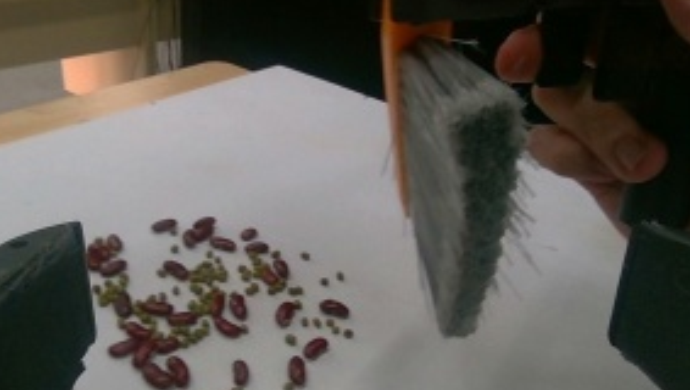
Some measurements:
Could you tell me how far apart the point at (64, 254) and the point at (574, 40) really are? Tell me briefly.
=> Looks like 18.4 cm.
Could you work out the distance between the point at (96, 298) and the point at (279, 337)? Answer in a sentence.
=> I'd say 10.0 cm.
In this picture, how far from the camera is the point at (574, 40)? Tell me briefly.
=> Approximately 19.8 cm.
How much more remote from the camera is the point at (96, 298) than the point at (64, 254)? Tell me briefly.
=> 19.1 cm farther.
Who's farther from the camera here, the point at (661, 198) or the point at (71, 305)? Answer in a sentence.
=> I'd go with the point at (661, 198).
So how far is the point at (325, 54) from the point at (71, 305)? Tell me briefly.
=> 106.6 cm
